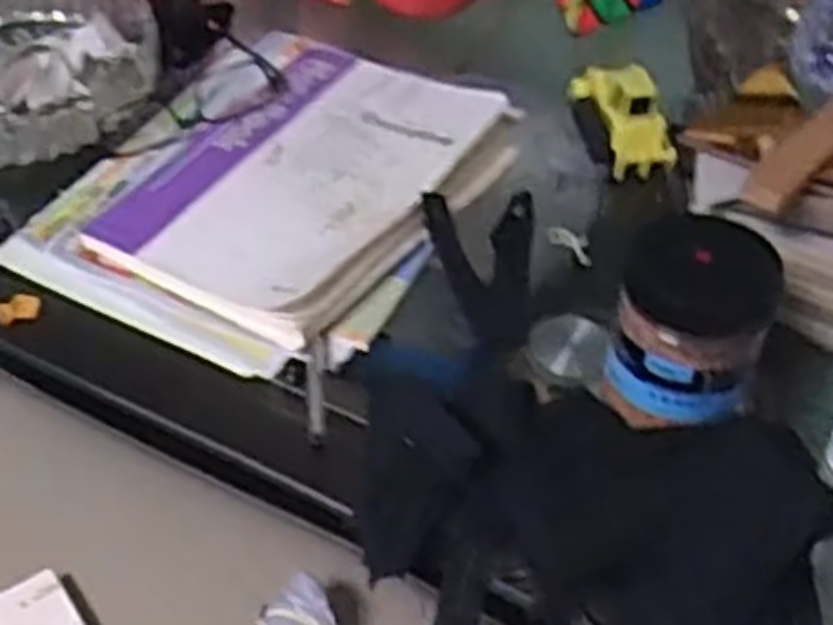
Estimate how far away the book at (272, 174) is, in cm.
77.0
